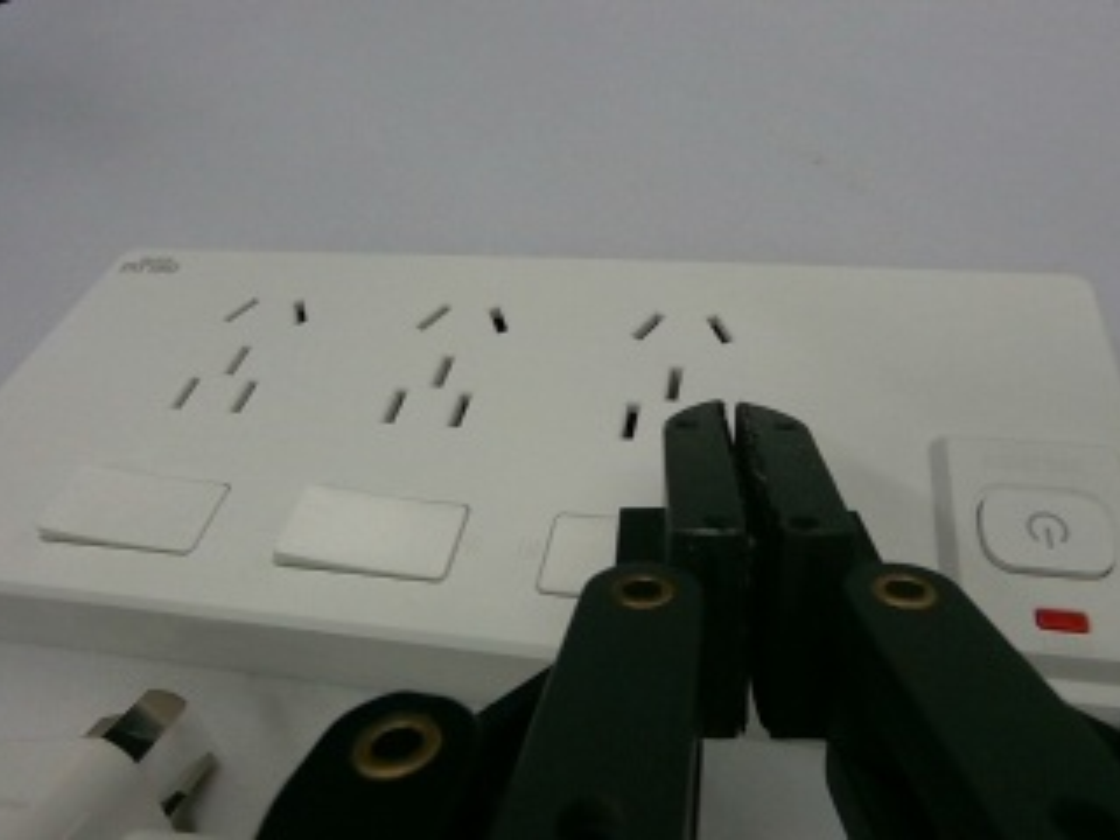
Suppose the image were accidentally flipped top-to-bottom. On which side of centre would the red indicator then be, right or left?
A. right B. left
Answer: A
Sorting detections by x descending, would the main power button at pixel <1044, 526> come before or after an object sitting exactly at the image centre?
A. after B. before
Answer: B
Which half of the frame is the worse place to drop a tool that must not touch the red indicator, left or right?
A. left B. right
Answer: B
Sliding the camera sideways to get the main power button at pixel <1044, 526> out of the shot quickest, which way should it move, left or right?
A. left B. right
Answer: A
